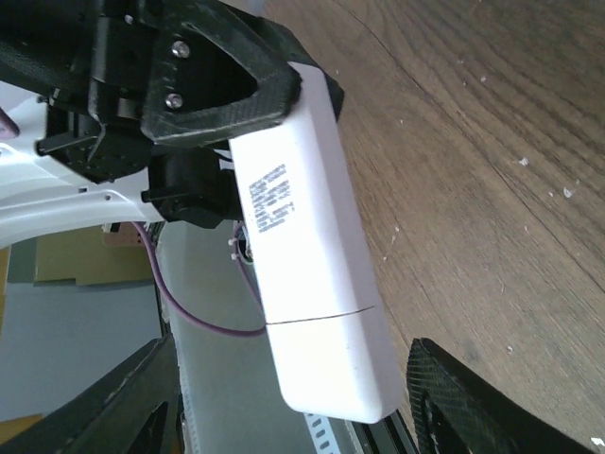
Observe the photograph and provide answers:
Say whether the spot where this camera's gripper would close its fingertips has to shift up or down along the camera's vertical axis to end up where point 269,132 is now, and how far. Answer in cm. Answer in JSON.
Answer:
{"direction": "up", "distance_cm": 7.0}

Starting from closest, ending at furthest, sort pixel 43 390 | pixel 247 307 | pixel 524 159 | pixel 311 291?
pixel 311 291 < pixel 524 159 < pixel 247 307 < pixel 43 390

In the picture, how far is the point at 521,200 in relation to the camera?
23.5cm

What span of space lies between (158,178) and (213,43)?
0.806ft

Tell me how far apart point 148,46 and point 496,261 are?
0.240 metres

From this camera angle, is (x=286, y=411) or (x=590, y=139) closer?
(x=590, y=139)

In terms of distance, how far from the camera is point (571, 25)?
21.7 cm

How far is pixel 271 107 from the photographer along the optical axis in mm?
129

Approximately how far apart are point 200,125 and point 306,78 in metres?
0.049

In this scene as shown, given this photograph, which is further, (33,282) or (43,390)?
(33,282)

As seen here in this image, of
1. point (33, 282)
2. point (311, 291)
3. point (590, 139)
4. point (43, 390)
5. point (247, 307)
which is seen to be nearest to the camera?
point (311, 291)

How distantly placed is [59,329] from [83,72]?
313.7 cm

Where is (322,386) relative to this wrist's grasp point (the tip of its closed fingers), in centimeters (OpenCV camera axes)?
(0.6, 2.2, 3.4)

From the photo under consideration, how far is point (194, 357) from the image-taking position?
0.682 metres

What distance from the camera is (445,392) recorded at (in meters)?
0.072

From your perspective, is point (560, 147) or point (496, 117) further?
point (496, 117)

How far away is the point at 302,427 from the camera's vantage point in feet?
1.317

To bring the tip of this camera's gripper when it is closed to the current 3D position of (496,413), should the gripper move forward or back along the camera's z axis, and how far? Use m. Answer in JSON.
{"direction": "back", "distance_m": 0.038}

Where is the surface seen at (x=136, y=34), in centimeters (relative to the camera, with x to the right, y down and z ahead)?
(-7.2, -8.4, 15.9)

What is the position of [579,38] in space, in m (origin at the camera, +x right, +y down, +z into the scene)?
(0.163, -0.110, 0.214)

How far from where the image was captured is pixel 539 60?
230 millimetres

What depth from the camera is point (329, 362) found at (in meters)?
0.127

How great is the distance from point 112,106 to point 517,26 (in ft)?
0.835

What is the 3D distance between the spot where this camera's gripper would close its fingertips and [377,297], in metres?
0.043

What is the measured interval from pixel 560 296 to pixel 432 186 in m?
0.115

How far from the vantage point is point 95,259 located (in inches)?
121.31

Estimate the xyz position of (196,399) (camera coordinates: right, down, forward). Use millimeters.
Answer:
(-189, 312, 662)
